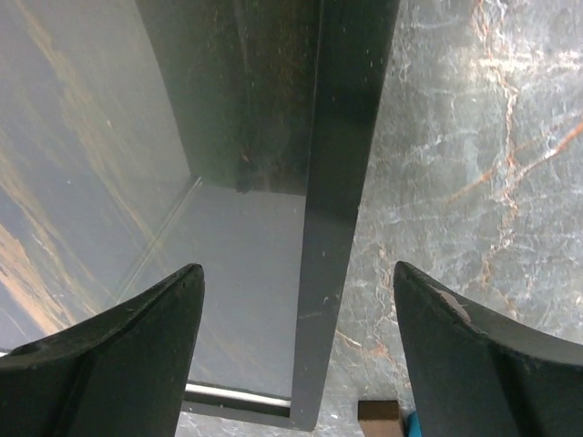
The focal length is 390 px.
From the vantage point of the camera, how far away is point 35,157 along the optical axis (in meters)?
0.168

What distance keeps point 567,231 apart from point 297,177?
11.7cm

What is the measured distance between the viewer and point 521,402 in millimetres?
60

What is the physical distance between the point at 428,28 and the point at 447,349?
0.310 ft

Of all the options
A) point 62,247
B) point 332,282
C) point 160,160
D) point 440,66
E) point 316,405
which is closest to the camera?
point 440,66

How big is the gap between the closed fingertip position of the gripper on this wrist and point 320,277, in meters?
0.035

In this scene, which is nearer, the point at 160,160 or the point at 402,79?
the point at 402,79

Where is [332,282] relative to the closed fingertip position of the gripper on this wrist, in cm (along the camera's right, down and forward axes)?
(1.7, 1.1, 3.3)

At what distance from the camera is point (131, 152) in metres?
0.158

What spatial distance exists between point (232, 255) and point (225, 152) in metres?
0.058

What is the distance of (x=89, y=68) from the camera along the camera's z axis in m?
0.137

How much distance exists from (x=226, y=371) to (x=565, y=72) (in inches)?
9.76

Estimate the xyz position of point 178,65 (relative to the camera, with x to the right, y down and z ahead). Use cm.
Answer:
(-3.7, -5.1, 13.2)

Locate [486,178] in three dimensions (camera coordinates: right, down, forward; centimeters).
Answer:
(7.7, -1.6, 15.2)

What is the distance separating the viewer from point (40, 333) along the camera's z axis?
0.272m

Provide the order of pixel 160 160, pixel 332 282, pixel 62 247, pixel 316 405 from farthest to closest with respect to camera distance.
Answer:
pixel 316 405, pixel 62 247, pixel 332 282, pixel 160 160

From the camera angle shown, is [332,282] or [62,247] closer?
[332,282]

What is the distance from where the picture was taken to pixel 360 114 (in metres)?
0.131

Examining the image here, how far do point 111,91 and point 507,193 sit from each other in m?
0.155

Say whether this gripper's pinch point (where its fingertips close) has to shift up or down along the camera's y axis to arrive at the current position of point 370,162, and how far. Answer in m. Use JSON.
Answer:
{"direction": "up", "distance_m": 0.041}

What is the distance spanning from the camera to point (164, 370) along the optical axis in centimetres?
10.5

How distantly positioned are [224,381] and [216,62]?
0.731ft

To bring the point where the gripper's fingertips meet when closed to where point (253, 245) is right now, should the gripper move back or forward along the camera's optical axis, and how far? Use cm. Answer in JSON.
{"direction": "forward", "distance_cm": 3.5}

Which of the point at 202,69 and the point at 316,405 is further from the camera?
the point at 316,405

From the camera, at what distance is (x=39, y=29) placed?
0.130 metres

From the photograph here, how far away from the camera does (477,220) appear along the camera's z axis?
0.166 metres

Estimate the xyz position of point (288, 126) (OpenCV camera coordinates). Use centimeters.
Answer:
(-0.1, -3.3, 14.1)
